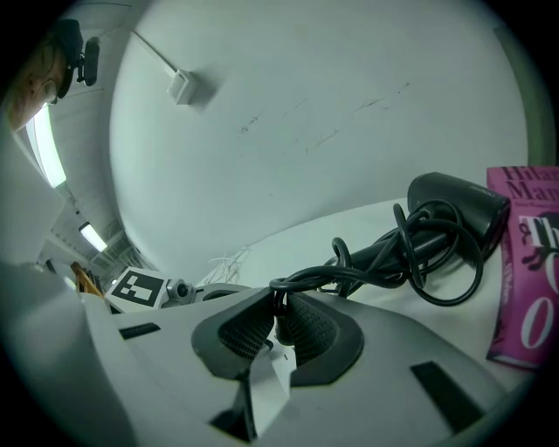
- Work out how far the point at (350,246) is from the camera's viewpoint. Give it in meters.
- Estimated at 0.209 m.
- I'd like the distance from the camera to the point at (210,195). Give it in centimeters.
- Roughly 46.8 cm.
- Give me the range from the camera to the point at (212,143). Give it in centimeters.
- Around 34.7 cm.
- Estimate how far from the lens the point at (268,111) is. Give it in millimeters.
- It's 265 mm away.
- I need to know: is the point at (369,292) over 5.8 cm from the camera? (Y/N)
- Y
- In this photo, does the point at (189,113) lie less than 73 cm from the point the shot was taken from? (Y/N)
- Y
